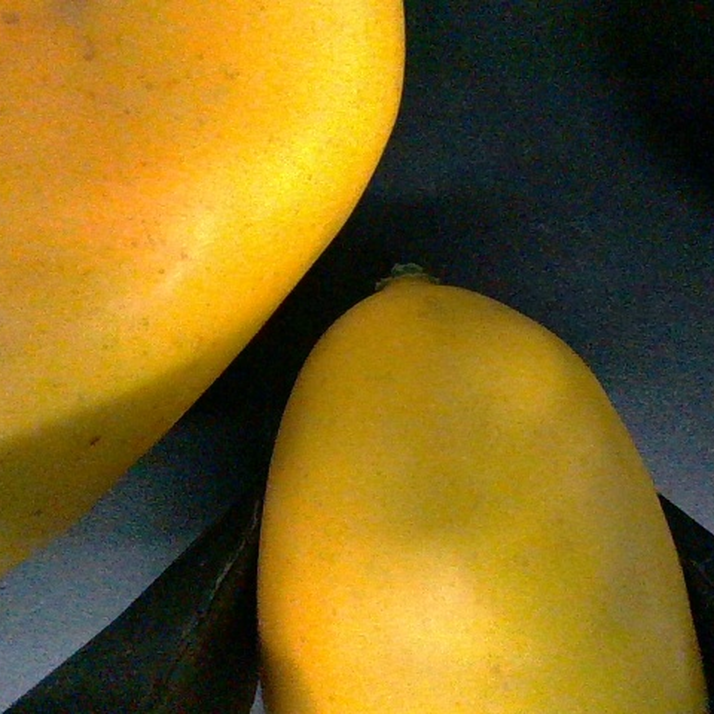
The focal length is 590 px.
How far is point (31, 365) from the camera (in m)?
0.06
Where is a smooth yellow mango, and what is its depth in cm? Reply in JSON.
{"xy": [470, 505], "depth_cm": 6.5}
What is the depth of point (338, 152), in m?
0.07
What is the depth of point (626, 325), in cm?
11.7
